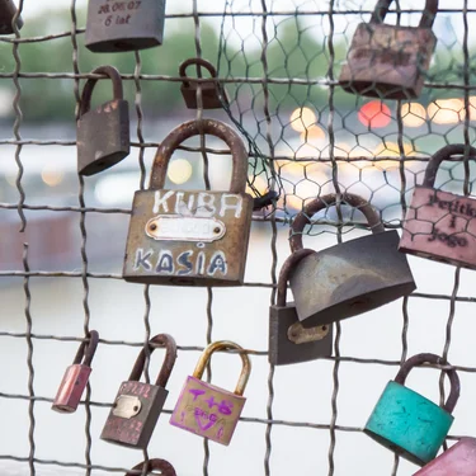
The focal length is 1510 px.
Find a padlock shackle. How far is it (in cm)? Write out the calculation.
Pixel: (196, 131)
Edges: (156, 151), (248, 154)
Apparent size = √((248 − 156)² + (154 − 151)²) = 92 px
Real size ≈ 5.2 cm
Distance from the camera = focal length × real size / apparent size = 1510 × 5.2 / 92 = 85.3 cm
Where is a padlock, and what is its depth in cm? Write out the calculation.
Pixel: (191, 221)
Edges: (170, 283), (224, 123)
Apparent size = √((224 − 170)² + (283 − 123)²) = 169 px
Real size ≈ 9.3 cm
Distance from the camera = focal length × real size / apparent size = 1510 × 9.3 / 169 = 83.1 cm
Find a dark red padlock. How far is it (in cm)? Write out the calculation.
Pixel: (76, 376)
Edges: (61, 411), (95, 331)
Apparent size = √((95 − 61)² + (411 − 331)²) = 87 px
Real size ≈ 5.2 cm
Distance from the camera = focal length × real size / apparent size = 1510 × 5.2 / 87 = 90.3 cm
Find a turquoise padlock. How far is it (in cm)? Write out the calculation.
Pixel: (413, 415)
Edges: (399, 455), (436, 356)
Apparent size = √((436 − 399)² + (455 − 356)²) = 106 px
Real size ≈ 5.8 cm
Distance from the camera = focal length × real size / apparent size = 1510 × 5.8 / 106 = 82.6 cm
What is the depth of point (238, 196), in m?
0.839
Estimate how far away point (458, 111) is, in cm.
84.2
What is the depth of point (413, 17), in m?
0.837
